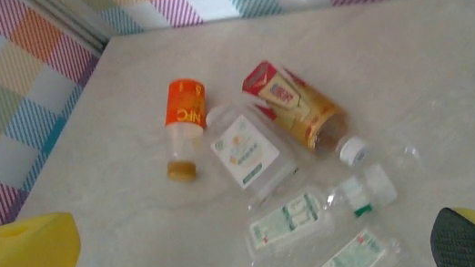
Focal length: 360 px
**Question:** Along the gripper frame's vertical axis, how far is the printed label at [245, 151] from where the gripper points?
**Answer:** down 0.186 meters

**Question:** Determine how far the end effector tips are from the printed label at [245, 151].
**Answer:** 0.350 meters

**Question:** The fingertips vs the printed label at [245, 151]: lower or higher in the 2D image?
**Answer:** lower

